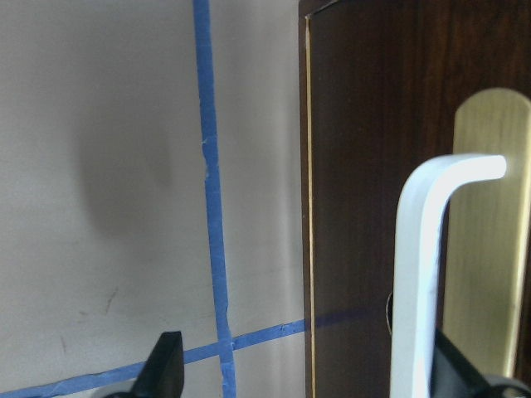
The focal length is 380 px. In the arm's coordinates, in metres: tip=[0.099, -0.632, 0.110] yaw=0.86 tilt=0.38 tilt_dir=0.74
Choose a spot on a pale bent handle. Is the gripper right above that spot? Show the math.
Pale bent handle: at (419, 274)
Going straight down, the gripper lands at: (225, 261)
Gap right in the picture ~ 0.021 m
Gap up in the picture ~ 0.039 m (as if seen from straight overhead; perspective puts the point's pixel below the landing spot)
Picture right, in the arm's axes = (cos(yaw), sin(yaw)) = (cos(0.86), sin(0.86)) = (0.652, 0.758)
Picture up, in the arm's axes = (-sin(yaw), cos(yaw)) = (-0.758, 0.652)
Move = gap right * picture right + gap up * picture up = 0.021 * (0.652, 0.758) + 0.039 * (-0.758, 0.652) = (-0.016, 0.041) m
Target = tip + move = (0.099, -0.632) + (-0.016, 0.041) = (0.083, -0.591) m
Length of the move = sqrt((-0.016)**2 + 0.041**2) = 0.044 m
Lined up (within 0.02 m)? 0.044 >= 0.02, so no
